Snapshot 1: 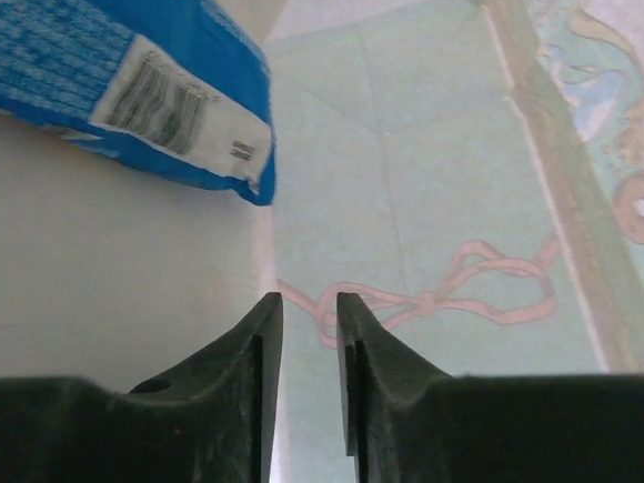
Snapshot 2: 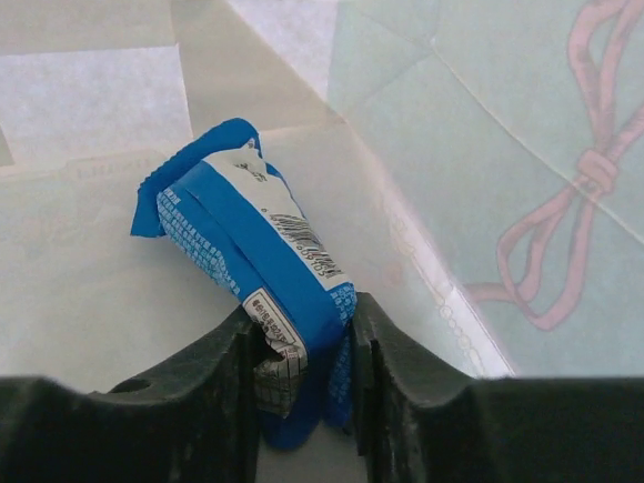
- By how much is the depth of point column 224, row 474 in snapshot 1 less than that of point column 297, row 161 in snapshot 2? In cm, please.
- 12.7 centimetres
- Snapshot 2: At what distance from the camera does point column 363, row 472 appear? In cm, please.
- 9.2 centimetres
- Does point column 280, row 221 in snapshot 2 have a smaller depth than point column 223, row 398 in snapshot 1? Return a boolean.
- false
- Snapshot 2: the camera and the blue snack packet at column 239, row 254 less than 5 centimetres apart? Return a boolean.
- false
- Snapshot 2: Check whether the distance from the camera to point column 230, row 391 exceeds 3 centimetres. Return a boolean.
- true
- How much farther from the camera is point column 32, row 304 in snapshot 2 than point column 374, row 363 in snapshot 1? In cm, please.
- 7.0 centimetres
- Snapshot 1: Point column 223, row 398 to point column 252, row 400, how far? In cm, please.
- 2.5 centimetres
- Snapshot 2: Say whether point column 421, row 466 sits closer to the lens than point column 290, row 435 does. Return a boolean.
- true
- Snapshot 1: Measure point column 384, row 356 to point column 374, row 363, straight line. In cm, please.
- 0.4 centimetres
